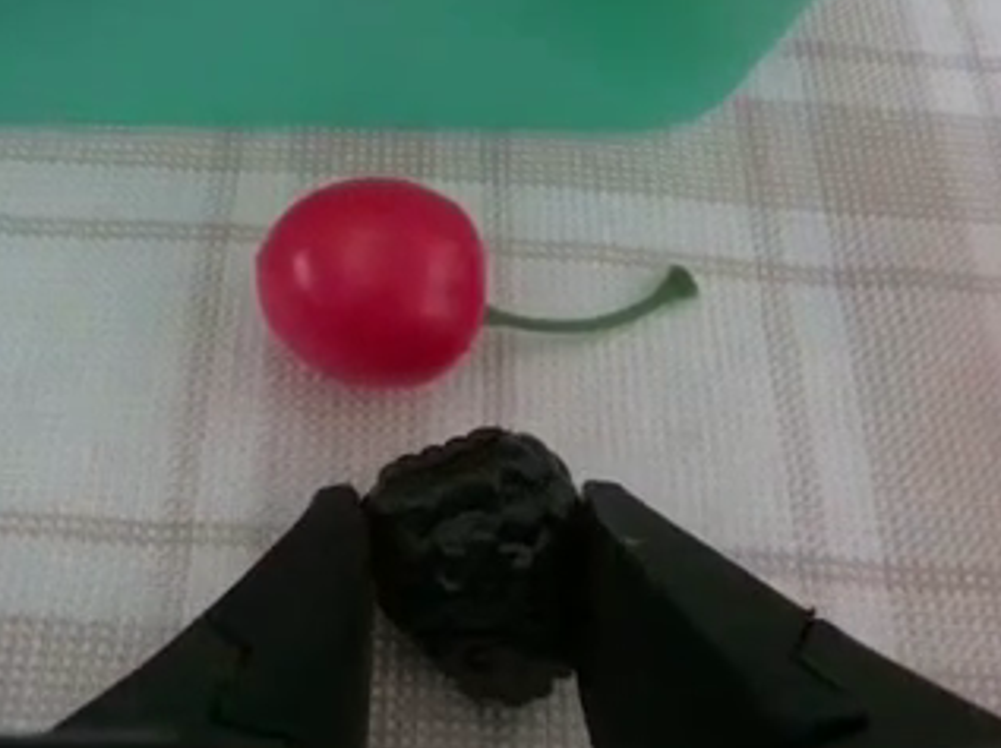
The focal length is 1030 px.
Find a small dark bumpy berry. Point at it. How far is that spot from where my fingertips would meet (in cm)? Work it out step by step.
Where the fingertips would meet: at (448, 543), depth: about 11.0 cm
Small dark bumpy berry: at (475, 553), depth: about 9.8 cm
Ahead = object depth - fingertip depth = 9.8 - 11.0 = -1.2 cm
Right of the fingertips: about 0.1 cm
Down from the fingertips: about -0.1 cm
Straight-line distance = sqrt(ahead^2 + right^2 + down^2) = sqrt((-1.2)^2 + 0.1^2 + (-0.1)^2) = 1.2 cm
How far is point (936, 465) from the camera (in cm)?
12.2
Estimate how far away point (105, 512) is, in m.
0.115
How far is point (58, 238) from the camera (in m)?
0.131
